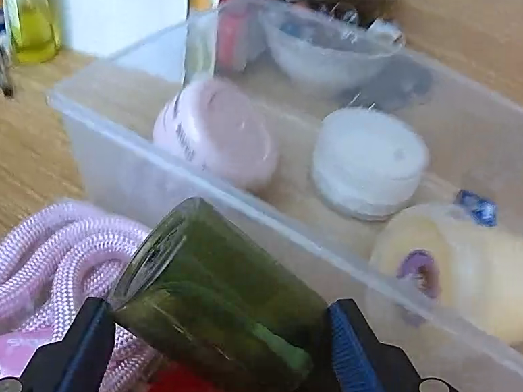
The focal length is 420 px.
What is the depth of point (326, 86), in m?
0.266
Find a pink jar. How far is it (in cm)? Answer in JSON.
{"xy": [216, 133], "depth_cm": 18.6}
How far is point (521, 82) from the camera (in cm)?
26.6
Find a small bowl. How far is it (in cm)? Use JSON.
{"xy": [318, 45], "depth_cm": 24.7}
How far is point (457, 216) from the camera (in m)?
0.134
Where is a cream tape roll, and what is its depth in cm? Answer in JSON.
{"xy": [467, 272], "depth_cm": 11.8}
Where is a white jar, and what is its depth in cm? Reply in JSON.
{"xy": [370, 154], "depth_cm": 21.2}
